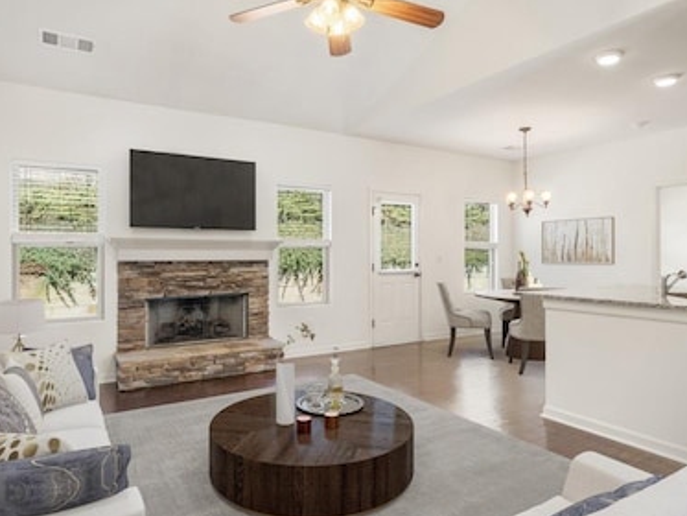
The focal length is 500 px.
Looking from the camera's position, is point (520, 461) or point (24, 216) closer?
point (520, 461)

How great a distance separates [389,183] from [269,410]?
4498 millimetres

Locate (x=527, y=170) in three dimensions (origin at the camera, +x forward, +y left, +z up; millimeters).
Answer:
(8265, -3102, 1470)

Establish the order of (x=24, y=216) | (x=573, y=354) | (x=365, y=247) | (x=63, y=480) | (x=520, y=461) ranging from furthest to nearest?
(x=365, y=247), (x=24, y=216), (x=573, y=354), (x=520, y=461), (x=63, y=480)

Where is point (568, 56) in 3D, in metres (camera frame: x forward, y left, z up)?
(4.01, -1.85, 1.65)

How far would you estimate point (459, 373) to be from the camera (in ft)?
18.3

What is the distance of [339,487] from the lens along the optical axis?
8.47ft

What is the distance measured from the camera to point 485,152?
7768mm

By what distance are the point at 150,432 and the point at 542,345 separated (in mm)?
4334

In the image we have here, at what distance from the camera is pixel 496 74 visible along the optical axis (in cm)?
438

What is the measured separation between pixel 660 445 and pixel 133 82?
219 inches

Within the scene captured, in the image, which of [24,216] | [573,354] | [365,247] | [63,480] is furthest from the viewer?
[365,247]

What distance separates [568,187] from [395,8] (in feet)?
18.4

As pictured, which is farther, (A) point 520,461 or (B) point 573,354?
(B) point 573,354

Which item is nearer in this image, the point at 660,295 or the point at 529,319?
the point at 660,295

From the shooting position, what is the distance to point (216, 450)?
9.46ft

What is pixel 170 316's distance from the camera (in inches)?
227

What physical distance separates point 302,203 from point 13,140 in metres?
3.15

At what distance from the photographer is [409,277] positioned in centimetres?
738

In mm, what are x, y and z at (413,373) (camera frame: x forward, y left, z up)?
(5603, -793, -1274)

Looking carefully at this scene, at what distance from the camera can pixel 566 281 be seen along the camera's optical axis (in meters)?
7.70

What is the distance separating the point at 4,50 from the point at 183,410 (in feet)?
11.6

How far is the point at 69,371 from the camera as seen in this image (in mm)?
3431
